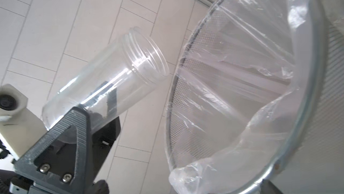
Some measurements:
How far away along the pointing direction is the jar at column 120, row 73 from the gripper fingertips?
Roughly 0.11 m ahead of the tips.
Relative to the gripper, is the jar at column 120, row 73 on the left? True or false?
true
